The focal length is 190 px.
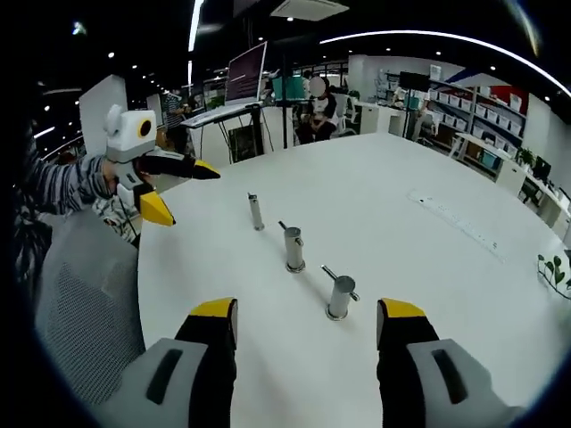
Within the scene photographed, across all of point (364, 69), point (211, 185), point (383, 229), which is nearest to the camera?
point (383, 229)

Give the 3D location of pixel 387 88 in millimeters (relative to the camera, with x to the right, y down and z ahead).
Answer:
(2718, -3881, 4197)

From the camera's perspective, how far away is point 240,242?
298mm

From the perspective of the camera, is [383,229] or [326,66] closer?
[383,229]

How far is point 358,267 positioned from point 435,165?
620 millimetres

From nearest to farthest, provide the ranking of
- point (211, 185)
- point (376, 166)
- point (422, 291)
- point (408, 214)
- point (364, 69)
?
point (422, 291) → point (408, 214) → point (211, 185) → point (376, 166) → point (364, 69)

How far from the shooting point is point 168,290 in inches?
8.60

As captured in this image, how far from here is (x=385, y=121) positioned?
9.503ft

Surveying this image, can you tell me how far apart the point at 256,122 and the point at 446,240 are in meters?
0.84

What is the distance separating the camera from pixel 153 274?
0.24 meters

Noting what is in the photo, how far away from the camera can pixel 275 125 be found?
1.92m

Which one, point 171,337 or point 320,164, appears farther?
point 320,164

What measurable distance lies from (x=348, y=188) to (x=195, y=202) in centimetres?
35.9

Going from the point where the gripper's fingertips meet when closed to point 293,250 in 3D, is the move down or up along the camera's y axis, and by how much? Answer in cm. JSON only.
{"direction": "up", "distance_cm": 2.3}

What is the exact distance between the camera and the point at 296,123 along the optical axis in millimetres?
2214

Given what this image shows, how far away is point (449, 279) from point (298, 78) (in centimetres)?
188.3

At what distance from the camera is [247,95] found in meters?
0.59

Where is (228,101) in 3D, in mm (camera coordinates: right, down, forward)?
(-316, -545, 717)

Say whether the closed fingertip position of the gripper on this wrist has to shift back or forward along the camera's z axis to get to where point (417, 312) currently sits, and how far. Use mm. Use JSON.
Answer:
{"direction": "back", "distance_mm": 48}

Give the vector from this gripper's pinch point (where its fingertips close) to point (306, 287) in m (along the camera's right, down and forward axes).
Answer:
(0.008, 0.027, 0.104)

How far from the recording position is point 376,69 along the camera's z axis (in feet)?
13.34

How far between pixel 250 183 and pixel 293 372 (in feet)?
1.35

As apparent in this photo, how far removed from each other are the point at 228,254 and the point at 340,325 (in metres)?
0.19

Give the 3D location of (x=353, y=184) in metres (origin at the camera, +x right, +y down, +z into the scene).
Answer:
(0.137, -0.082, 0.438)

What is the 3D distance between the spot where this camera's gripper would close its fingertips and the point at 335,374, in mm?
105

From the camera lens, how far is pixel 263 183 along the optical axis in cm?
45.3

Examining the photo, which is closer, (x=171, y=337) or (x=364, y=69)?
(x=171, y=337)
